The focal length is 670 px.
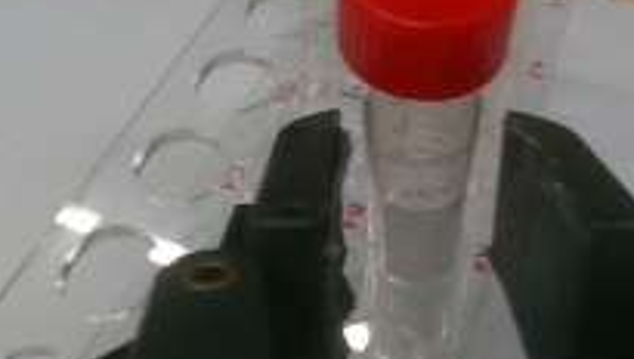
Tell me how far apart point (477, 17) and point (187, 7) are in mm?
215

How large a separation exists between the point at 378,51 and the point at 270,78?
0.076 m

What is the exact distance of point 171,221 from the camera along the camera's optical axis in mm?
127

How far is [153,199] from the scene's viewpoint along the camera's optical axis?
0.427ft

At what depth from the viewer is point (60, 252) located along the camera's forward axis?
124mm

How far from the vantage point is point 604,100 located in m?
0.226

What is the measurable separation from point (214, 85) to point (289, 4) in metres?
0.029

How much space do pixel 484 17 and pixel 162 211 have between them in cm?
7.8

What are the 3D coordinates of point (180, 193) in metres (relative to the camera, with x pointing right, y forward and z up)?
(-0.026, 0.130, -0.002)

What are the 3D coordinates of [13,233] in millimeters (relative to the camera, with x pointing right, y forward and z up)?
(-91, 210, -16)

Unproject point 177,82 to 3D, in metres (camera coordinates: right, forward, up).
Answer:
(-0.030, 0.146, 0.021)

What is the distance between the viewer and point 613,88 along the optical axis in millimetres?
229

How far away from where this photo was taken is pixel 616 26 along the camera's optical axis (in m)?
0.246

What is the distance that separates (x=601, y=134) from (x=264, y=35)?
0.410 ft

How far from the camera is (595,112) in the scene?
223 mm

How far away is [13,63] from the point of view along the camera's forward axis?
0.254 metres

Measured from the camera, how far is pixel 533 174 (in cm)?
8.3
